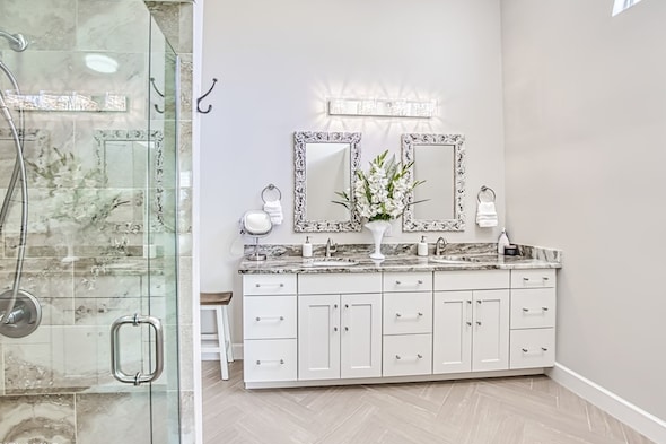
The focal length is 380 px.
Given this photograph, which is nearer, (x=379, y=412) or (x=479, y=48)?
(x=379, y=412)

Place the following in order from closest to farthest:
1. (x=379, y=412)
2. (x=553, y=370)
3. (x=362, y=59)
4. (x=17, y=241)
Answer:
(x=17, y=241) < (x=379, y=412) < (x=553, y=370) < (x=362, y=59)

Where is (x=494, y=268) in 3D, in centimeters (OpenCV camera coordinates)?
(122, 35, 282)

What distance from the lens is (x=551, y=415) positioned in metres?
2.36

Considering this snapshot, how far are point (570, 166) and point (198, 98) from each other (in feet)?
8.28

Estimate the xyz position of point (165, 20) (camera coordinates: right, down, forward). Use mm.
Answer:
(-734, -882, 1689)

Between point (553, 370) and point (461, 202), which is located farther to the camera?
point (461, 202)

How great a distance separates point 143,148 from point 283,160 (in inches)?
70.1

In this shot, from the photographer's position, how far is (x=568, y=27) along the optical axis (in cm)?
271

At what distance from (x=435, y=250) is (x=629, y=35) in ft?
6.69

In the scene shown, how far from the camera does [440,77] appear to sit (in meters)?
3.52

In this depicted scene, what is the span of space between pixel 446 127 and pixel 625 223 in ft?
5.65

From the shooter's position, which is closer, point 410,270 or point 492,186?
point 410,270

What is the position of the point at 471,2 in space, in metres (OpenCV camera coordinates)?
(1.30, -2.05, 3.53)

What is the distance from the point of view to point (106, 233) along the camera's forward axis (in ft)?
5.46

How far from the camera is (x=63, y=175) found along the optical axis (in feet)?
5.30

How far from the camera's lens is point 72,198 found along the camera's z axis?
163 cm

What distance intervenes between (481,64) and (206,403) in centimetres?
365

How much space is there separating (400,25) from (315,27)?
2.56 ft

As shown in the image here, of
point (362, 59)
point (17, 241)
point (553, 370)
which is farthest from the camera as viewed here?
point (362, 59)

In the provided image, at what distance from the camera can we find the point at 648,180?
6.86 ft

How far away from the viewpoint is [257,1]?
3.36m

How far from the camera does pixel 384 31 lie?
3468mm
